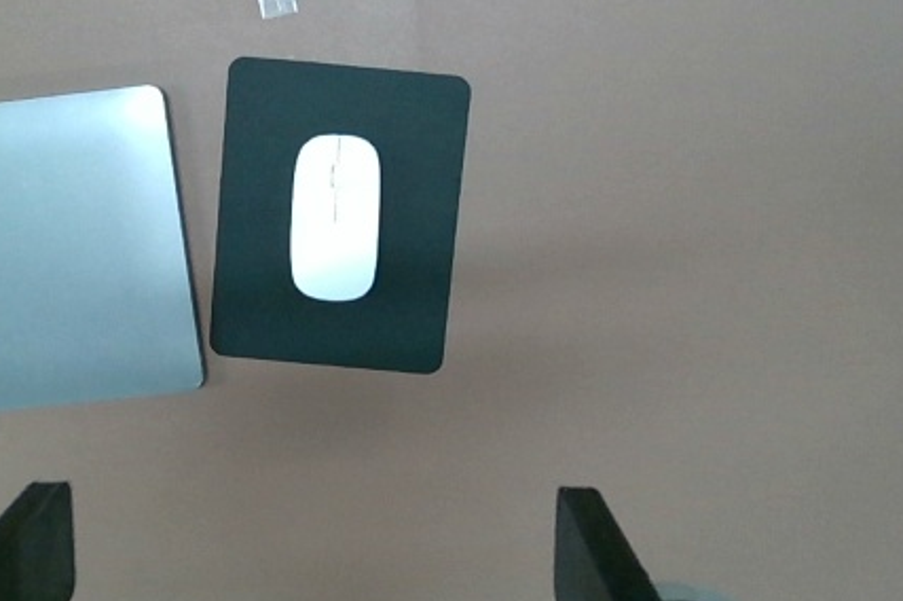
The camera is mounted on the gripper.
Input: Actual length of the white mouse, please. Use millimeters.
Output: about 113 millimetres
